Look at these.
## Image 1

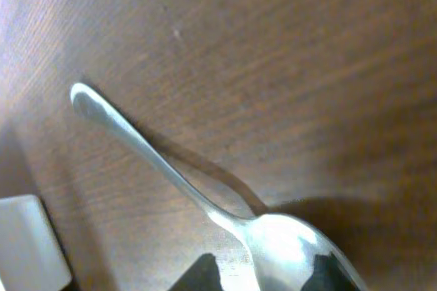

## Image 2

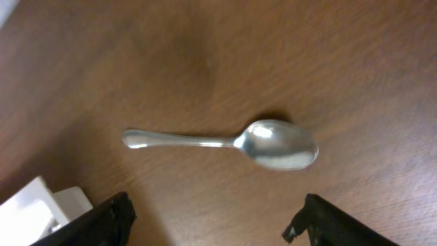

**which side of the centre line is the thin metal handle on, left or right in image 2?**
Left.

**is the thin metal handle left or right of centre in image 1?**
Left.

